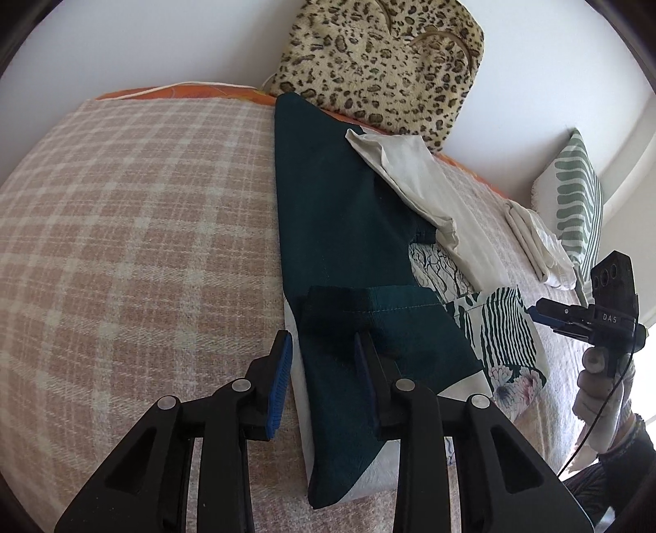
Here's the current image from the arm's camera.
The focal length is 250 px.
> camera to the pink-and-cream checked woven blanket @ (x=135, y=229) distance pls
If something is missing from the image, reply "none".
It's about 0.13 m away.
> Which is closer: the point at (x=437, y=131), the point at (x=484, y=126)?
Closer: the point at (x=437, y=131)
> Is there a leopard-print fur bag in this image?
Yes.
> distance camera the point at (x=530, y=321)
0.21 m or so.
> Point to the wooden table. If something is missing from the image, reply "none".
none
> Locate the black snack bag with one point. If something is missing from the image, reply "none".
none
